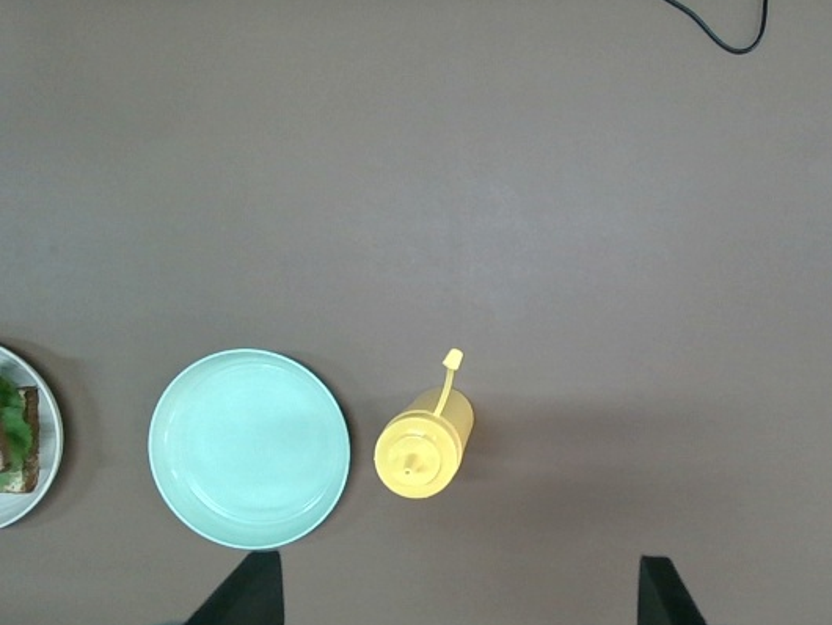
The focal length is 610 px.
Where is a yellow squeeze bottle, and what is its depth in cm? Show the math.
Position in the image: (419, 448)
Edges: (408, 405), (462, 451)
Apparent size = √((462 - 408)² + (451 - 405)²) = 71 px
Physical size ≈ 5.3 cm
Distance = focal length · physical size / apparent size = 610 · 5.3 / 71 = 45.5 cm
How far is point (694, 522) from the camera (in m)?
0.610
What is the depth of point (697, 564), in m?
0.614
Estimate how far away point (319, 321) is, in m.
0.603
